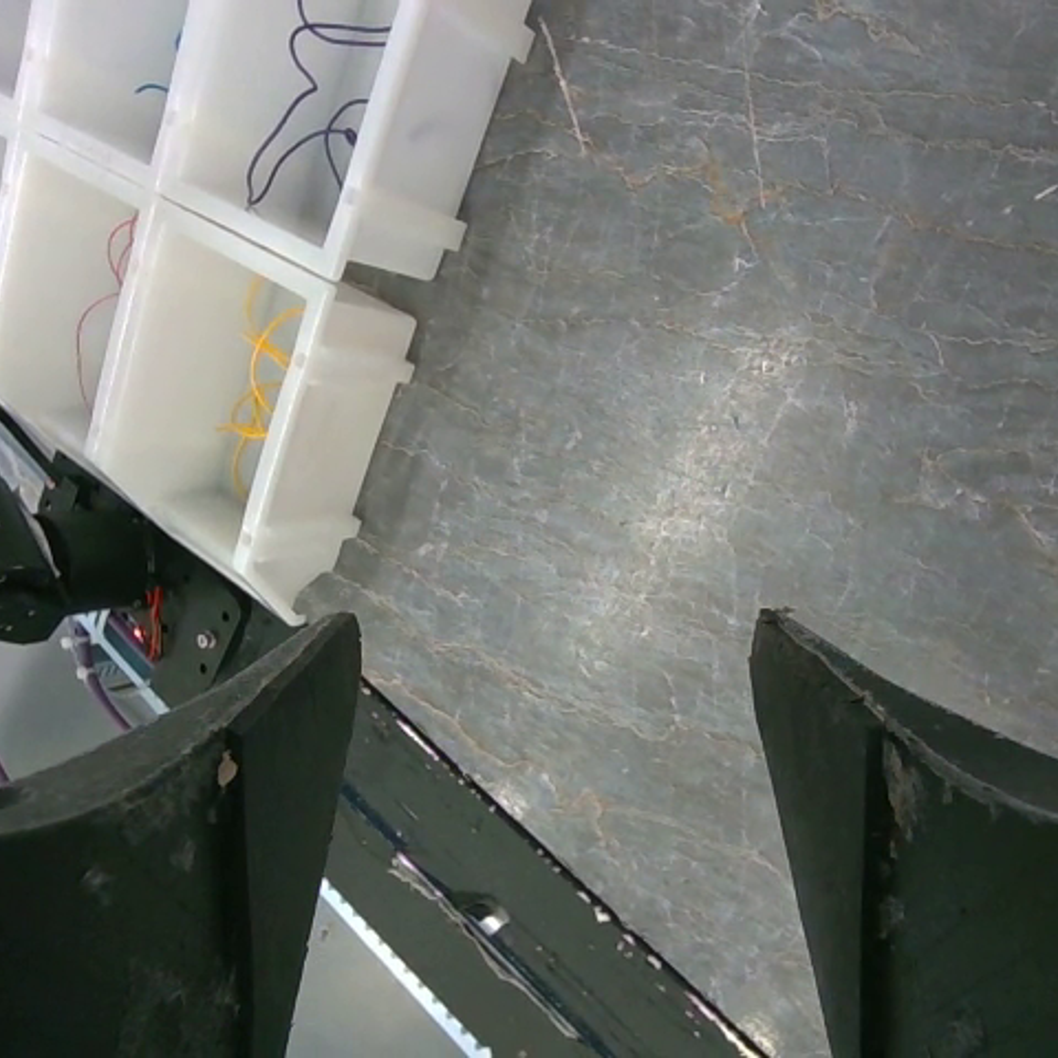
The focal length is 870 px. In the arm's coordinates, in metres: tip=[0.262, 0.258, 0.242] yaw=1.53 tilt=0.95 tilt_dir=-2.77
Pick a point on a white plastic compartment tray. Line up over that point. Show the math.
White plastic compartment tray: at (404, 82)
Spot straight below the gripper: (827, 553)
Offset right in the image ≈ -0.149 m
Offset up in the image ≈ 0.189 m
Image right, in the arm's axes = (cos(yaw), sin(yaw)) = (cos(1.53), sin(1.53)) = (0.041, 0.999)
Image up, in the arm's axes = (-sin(yaw), cos(yaw)) = (-0.999, 0.041)
Move = offset right × image right + offset up × image up = -0.149 × (0.041, 0.999) + 0.189 × (-0.999, 0.041) = (-0.195, -0.141) m
New position = tip + move = (0.262, 0.258) + (-0.195, -0.141) = (0.067, 0.117) m
Length of the move = √((-0.195)² + (-0.141)²) = 0.241 m
Lined up before moving (within 0.02 m)? 0.241 ≥ 0.02, so no
